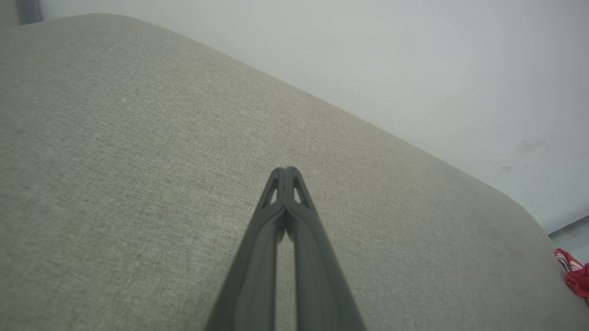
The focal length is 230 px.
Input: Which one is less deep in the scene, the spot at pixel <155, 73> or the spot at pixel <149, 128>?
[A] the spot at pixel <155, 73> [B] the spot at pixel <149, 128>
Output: B
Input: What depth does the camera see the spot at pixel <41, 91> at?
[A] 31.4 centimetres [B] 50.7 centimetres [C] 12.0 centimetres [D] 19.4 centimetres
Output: D
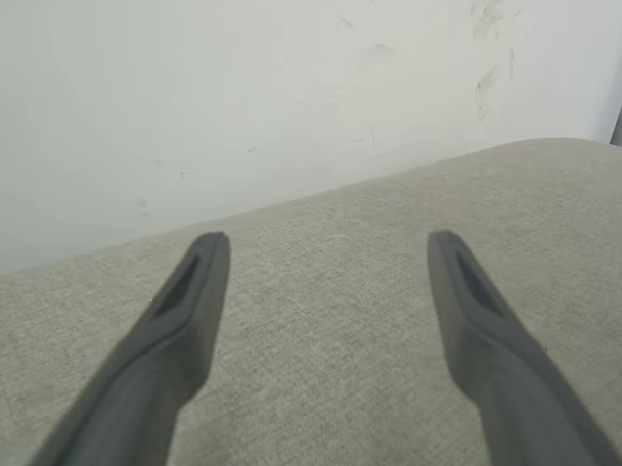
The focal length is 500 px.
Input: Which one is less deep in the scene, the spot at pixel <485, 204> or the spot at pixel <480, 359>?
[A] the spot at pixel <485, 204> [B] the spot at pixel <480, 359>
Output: B
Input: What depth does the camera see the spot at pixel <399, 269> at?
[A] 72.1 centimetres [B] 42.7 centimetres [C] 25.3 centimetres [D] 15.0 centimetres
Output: C
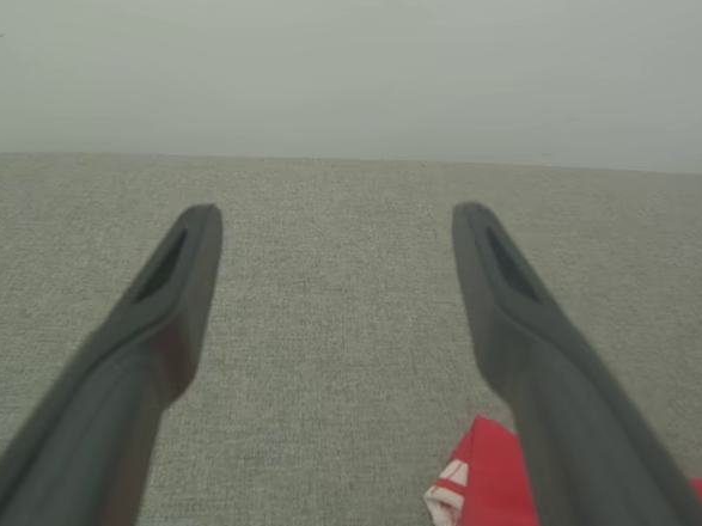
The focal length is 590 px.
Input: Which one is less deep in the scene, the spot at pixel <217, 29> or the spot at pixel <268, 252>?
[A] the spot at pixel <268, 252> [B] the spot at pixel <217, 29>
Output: A
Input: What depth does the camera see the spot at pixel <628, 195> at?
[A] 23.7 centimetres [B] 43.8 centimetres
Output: B
